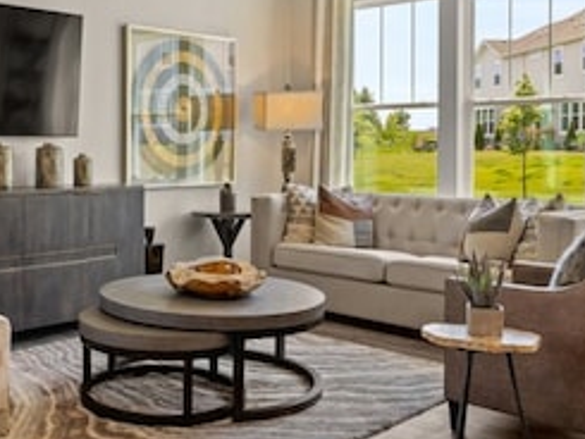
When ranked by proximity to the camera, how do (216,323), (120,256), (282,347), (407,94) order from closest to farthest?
(216,323)
(282,347)
(120,256)
(407,94)

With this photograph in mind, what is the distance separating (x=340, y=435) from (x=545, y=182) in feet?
10.0

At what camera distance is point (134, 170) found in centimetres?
568

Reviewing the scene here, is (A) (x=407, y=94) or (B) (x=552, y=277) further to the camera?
(A) (x=407, y=94)

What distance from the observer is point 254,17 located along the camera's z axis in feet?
21.6

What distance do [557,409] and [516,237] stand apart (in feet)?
6.46

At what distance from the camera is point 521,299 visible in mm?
3127

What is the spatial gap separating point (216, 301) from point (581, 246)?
147 centimetres

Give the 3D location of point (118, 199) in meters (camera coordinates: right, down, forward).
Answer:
(-1.10, -0.13, 5.05)

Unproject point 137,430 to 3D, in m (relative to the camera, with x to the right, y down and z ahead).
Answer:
(-0.62, 0.83, 3.23)

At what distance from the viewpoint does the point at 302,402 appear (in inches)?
139

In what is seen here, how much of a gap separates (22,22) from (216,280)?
2.41 metres

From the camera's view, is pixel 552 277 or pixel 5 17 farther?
pixel 5 17

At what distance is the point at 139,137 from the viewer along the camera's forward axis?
18.7 feet

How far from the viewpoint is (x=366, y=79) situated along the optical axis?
6558mm

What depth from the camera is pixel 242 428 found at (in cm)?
329

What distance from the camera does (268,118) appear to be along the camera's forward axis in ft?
21.0

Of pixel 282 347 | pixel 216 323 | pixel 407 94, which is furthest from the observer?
pixel 407 94

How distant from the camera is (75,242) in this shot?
479 cm

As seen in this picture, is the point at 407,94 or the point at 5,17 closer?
the point at 5,17

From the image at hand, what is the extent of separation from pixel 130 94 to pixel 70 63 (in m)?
0.55

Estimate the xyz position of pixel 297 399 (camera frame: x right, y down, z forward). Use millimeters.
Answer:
(11, 780, 3611)

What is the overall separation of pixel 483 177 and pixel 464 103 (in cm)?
55
